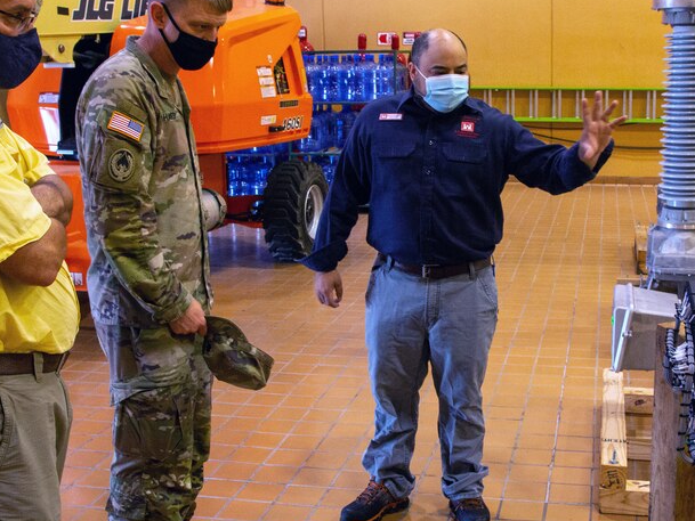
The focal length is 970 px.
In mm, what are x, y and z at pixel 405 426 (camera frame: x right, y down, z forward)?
(217, 616, 3574)

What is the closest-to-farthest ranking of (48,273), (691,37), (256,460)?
(48,273), (256,460), (691,37)

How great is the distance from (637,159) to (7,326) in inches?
440

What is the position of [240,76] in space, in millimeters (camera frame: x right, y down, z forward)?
(-744, -1287, 6853)

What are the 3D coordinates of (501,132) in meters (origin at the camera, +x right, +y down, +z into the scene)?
(0.55, -0.46, 3.42)

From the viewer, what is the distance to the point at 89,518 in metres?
3.82

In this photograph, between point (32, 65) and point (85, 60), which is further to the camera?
point (85, 60)

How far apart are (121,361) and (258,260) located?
18.0ft

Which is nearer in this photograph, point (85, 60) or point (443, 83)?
point (443, 83)

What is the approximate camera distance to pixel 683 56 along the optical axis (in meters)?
5.29

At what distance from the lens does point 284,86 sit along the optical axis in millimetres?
7454

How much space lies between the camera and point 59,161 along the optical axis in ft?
21.9

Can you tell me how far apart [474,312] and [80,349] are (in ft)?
11.0

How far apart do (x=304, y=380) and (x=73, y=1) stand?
113 inches

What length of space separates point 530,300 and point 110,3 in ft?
11.4

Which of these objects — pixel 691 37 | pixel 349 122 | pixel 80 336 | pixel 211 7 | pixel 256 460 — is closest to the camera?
pixel 211 7

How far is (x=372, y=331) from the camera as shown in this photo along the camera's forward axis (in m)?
3.49

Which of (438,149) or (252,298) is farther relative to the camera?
(252,298)

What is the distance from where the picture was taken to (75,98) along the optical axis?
6.71 meters

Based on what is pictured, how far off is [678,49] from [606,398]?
233 centimetres

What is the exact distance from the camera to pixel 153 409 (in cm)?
290

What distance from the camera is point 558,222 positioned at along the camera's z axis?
32.0 ft

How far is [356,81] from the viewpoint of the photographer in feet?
33.8
